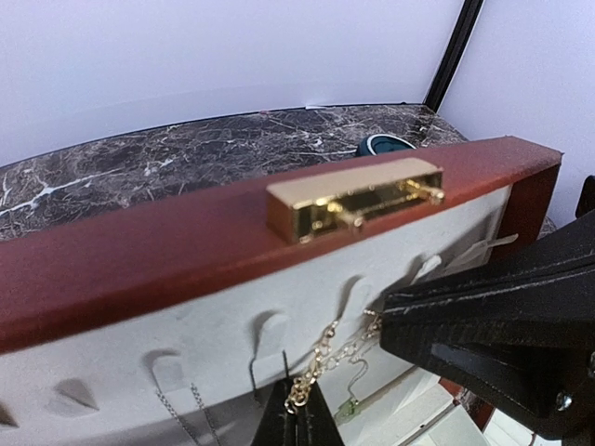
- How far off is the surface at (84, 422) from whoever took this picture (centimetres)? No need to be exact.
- 6 cm
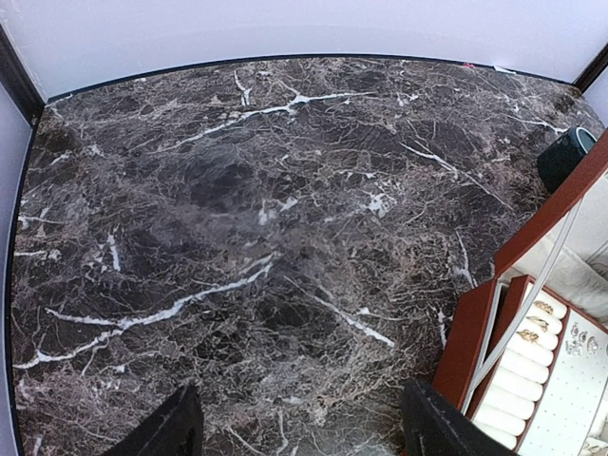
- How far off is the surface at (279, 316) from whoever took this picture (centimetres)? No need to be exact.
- 27 cm
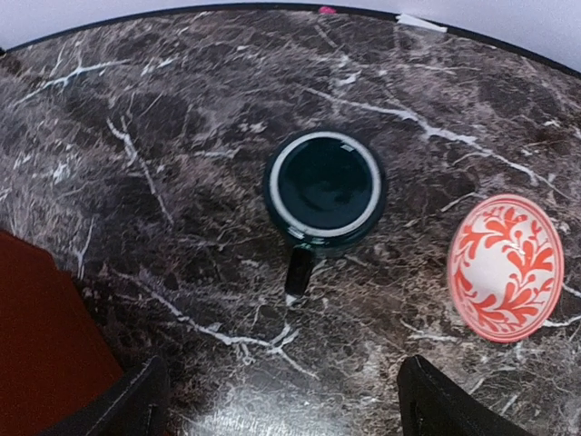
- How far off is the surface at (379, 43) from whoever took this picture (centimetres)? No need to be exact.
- 30 cm
